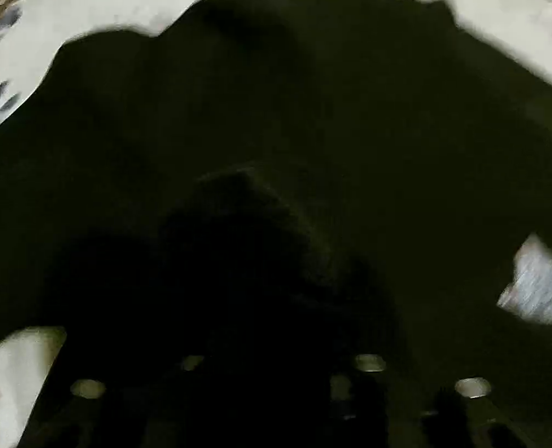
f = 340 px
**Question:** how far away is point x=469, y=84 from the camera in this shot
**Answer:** 16.2 cm

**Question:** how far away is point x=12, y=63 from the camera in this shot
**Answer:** 19.4 cm

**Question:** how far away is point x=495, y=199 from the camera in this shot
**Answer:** 14.1 cm

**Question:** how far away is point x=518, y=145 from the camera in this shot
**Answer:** 14.9 cm

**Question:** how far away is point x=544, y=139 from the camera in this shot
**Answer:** 14.8 cm

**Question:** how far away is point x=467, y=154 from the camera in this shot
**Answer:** 15.0 cm

